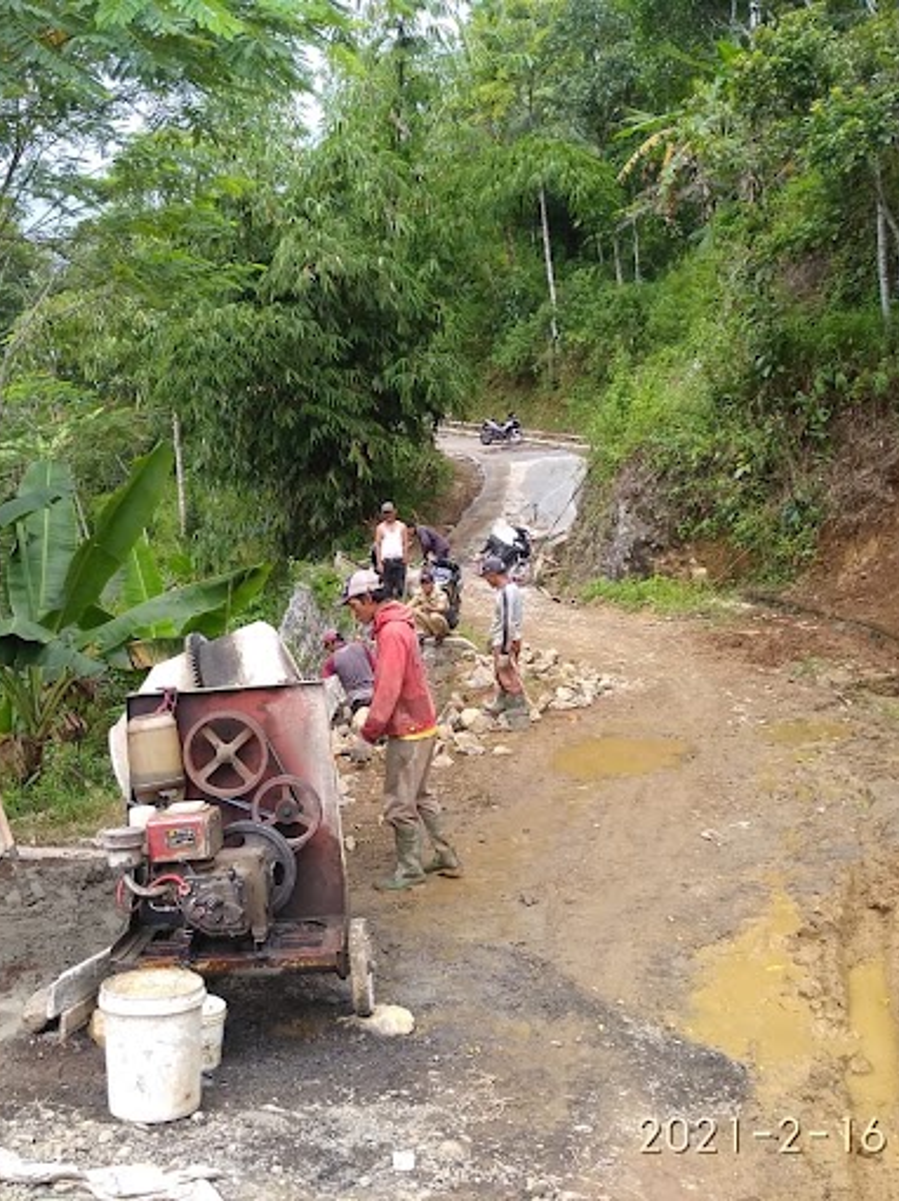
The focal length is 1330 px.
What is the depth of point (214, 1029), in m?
4.863
